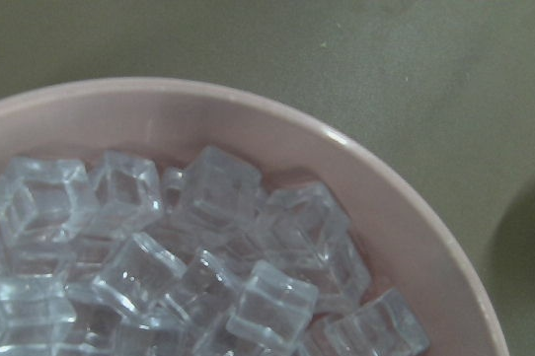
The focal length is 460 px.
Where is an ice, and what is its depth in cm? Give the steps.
Location: (42, 201)
Opposite edges: (41, 161), (47, 240)
Apparent span = sqrt((47 - 41)^2 + (240 - 161)^2) = 79 px
Real span ≈ 2.5 cm
Depth = focal length * real span / apparent span = 460 * 2.5 / 79 = 14.6 cm
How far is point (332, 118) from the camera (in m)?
0.227
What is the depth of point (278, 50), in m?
0.224
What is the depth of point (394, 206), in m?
0.129
